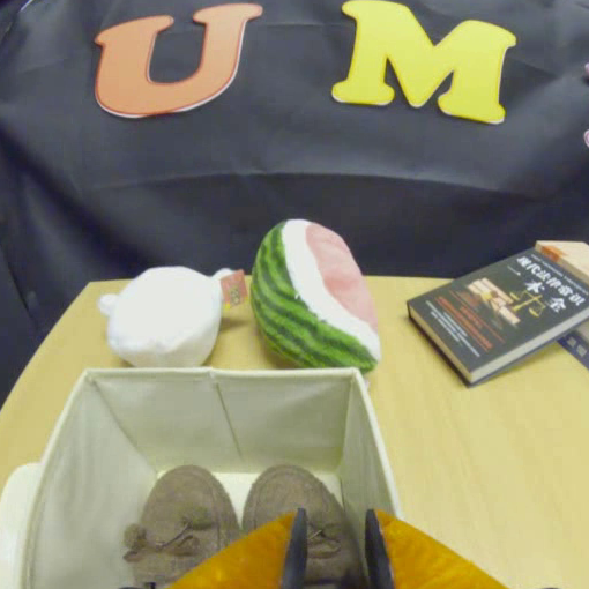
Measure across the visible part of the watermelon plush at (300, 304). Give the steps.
True size: about 13.7 cm
Edge pixels: (255, 318), (365, 285)
Size in pixels = sqrt((365 - 255)^2 + (318 - 285)^2) = 115 px
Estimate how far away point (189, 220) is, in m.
0.62
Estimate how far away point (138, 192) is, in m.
0.56
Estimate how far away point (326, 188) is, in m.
0.64
